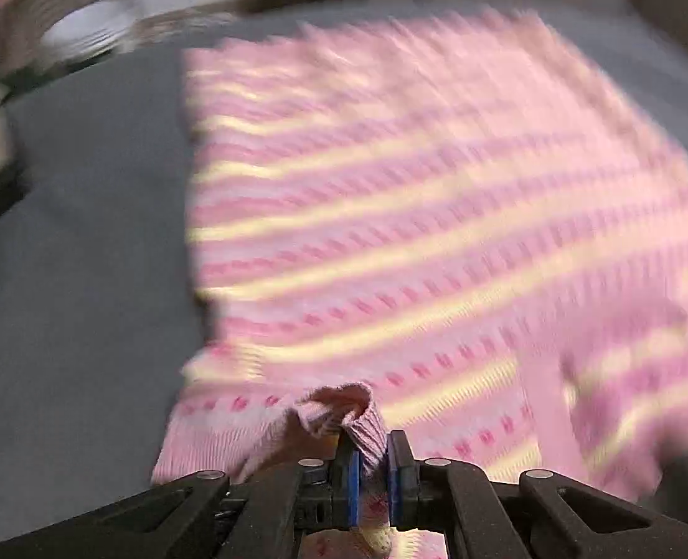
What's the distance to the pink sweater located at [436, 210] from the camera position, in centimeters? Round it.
roughly 32 cm
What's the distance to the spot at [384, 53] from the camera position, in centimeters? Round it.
roughly 43 cm
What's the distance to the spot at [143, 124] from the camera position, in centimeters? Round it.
roughly 36 cm
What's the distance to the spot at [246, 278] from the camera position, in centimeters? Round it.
roughly 28 cm
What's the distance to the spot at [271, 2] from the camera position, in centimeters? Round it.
roughly 145 cm
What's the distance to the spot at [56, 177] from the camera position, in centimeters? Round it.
roughly 33 cm
